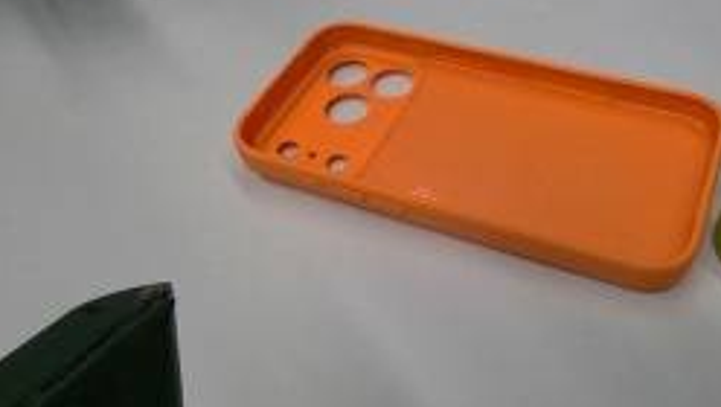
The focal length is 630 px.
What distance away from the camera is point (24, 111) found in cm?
27.9

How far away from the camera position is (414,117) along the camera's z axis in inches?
8.95

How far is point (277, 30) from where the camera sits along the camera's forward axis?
28.4cm

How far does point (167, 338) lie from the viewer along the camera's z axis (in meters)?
0.08

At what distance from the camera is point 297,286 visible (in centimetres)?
19.2

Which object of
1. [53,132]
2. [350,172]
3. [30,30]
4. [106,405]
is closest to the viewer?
[106,405]

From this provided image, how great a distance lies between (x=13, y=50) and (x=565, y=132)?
25.5 cm

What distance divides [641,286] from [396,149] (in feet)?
0.30

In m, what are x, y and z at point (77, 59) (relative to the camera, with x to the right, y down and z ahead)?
(-0.124, -0.063, 0.299)

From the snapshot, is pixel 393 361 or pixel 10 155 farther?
pixel 10 155

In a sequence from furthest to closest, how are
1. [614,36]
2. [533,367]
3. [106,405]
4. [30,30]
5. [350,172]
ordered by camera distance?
[30,30] → [614,36] → [350,172] → [533,367] → [106,405]

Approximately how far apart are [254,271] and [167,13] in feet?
0.55

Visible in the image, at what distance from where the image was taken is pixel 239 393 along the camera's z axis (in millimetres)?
171

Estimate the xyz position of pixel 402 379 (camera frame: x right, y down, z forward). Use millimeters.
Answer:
(11, 47, 164)

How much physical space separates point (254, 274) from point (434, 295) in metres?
0.06

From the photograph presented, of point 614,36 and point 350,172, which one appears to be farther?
point 614,36

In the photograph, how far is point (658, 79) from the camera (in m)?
0.22

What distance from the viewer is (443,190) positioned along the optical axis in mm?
203

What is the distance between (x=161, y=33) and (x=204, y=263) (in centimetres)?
14.0

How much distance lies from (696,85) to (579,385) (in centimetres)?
12.5

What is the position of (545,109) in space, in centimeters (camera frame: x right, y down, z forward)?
(6.5, -3.3, 21.8)

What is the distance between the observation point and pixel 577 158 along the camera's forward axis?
7.88 inches

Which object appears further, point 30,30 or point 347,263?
point 30,30
